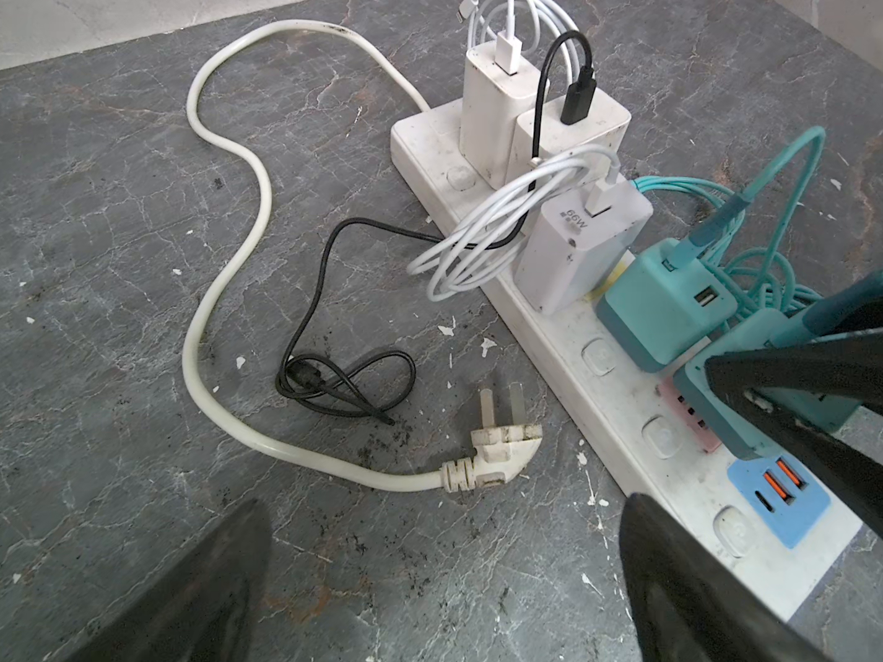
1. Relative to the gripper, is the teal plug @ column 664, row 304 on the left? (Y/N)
N
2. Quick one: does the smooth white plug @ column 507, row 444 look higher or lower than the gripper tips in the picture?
higher
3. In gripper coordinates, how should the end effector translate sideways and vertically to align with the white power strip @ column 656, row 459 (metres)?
right 0.09 and down 0.06
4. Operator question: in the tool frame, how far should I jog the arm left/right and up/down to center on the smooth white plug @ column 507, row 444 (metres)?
right 0.03 and down 0.06
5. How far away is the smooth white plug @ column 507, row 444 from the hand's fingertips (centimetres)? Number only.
10
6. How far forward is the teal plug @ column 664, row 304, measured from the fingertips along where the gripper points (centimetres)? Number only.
9
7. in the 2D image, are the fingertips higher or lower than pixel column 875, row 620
higher
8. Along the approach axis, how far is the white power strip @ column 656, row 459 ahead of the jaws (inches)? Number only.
3
